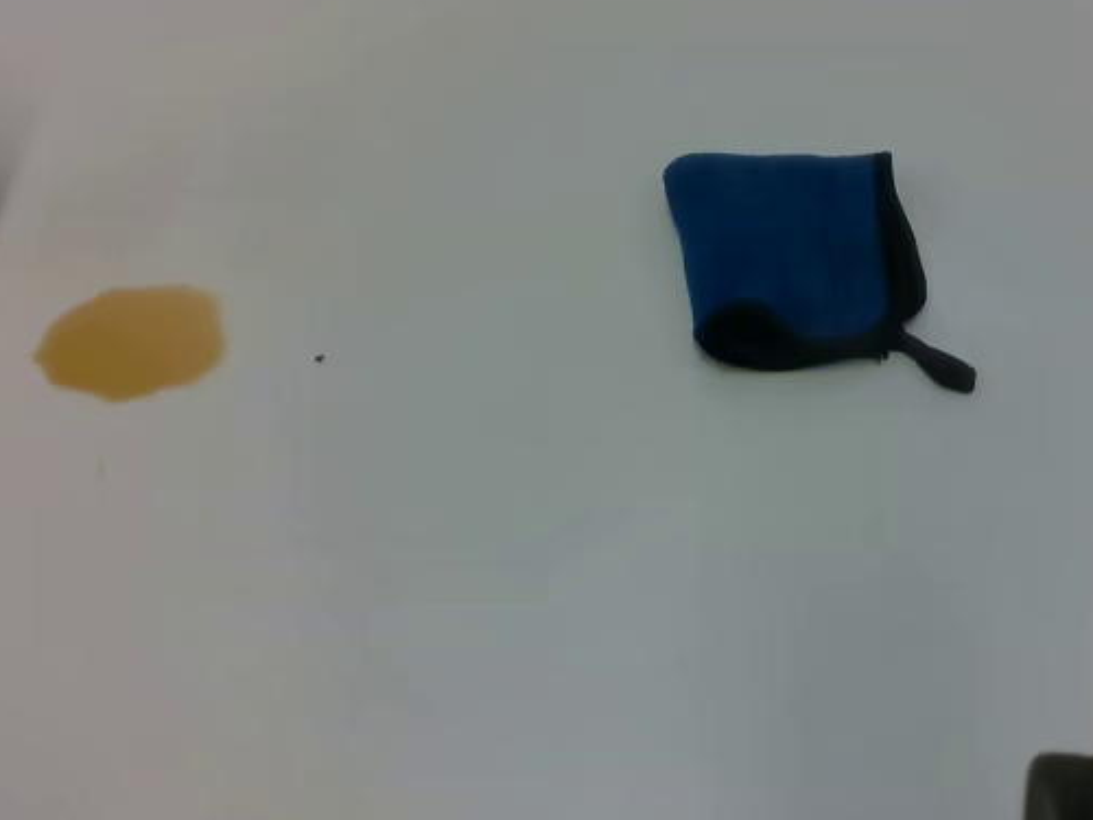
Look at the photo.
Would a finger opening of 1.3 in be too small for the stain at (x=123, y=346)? Yes
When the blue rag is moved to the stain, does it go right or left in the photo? Left
